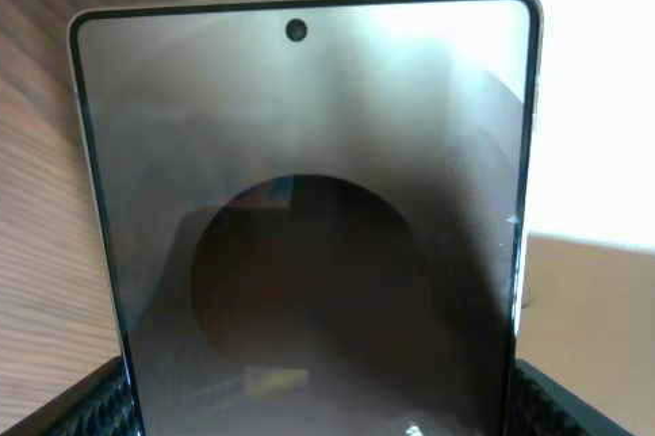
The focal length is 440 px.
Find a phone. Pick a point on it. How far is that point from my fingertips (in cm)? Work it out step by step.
Where the fingertips would meet: pixel (325, 383), depth: about 9.5 cm
Phone: pixel (306, 125), depth: about 7.6 cm
Ahead = object depth - fingertip depth = 7.6 - 9.5 = -1.9 cm
Right of the fingertips: about -0.3 cm
Down from the fingertips: about -5.1 cm
Straight-line distance = sqrt(ahead^2 + right^2 + down^2) = sqrt((-1.9)^2 + (-0.3)^2 + (-5.1)^2) = 5.5 cm
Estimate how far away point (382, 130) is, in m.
0.076
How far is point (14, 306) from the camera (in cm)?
20.8
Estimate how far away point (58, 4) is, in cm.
20.1
